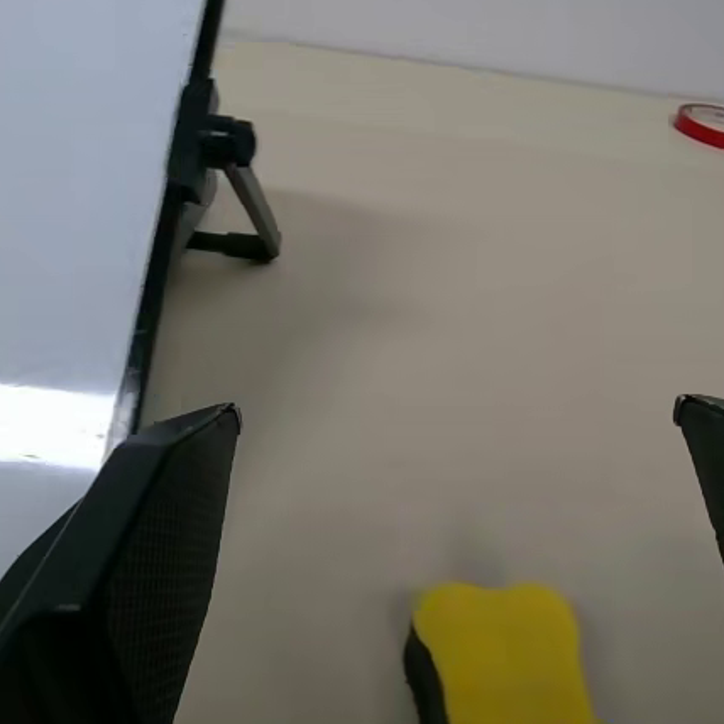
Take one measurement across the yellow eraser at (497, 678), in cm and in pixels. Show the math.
Actual span ≈ 4.1 cm
Edges: (406, 678), (584, 678)
Apparent span = 584 - 406 = 178 px
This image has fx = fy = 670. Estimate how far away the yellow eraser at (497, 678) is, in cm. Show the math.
Depth = focal length × actual span / apparent span = 670 × 4.1 / 178 = 15.4 cm
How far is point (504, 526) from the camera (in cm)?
19.6
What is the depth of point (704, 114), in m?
0.525
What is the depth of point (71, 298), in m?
0.168
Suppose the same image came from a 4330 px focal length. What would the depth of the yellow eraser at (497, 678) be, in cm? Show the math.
Depth = focal length × actual span / apparent span = 4330 × 4.1 / 178 = 99.7 cm
